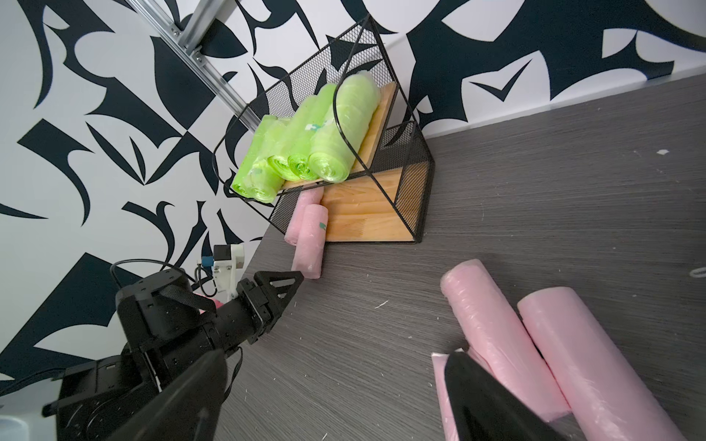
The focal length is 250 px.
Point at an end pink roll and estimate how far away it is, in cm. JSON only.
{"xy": [314, 219], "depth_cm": 49.1}
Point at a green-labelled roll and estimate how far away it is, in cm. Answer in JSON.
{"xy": [332, 158], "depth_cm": 27.7}
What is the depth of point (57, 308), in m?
0.466
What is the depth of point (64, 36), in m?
0.468
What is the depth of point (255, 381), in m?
0.443
